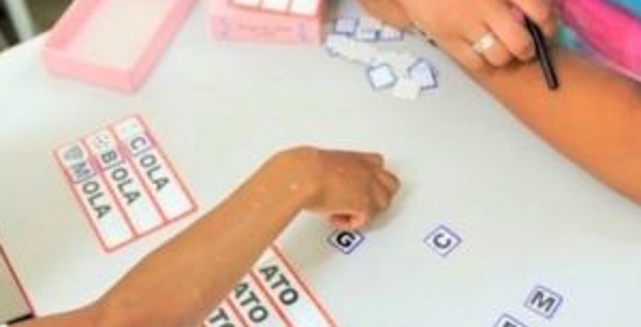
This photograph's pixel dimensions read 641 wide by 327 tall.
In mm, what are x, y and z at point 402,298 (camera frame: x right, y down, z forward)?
(79, 129, 935)

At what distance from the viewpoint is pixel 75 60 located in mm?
1088

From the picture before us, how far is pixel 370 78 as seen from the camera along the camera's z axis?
43.5 inches

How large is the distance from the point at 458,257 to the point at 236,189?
236 millimetres

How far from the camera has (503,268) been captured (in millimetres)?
951

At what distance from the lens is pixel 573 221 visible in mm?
985

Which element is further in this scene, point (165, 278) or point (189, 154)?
point (189, 154)

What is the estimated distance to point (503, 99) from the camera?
103 centimetres

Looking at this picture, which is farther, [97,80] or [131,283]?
[97,80]

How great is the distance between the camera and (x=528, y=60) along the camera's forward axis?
1.01 meters

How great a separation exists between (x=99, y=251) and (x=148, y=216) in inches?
2.4

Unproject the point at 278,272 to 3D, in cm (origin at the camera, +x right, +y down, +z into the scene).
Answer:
(-4, 11, 96)

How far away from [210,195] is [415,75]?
282mm

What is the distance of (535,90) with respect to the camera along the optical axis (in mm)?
999

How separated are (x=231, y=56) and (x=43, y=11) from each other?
1628mm

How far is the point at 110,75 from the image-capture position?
108cm

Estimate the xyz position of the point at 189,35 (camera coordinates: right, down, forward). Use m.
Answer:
(-0.16, -0.16, 1.15)

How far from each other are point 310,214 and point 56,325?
0.28 m

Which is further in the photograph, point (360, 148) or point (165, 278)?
point (360, 148)

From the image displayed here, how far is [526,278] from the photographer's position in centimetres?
94

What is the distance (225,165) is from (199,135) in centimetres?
5
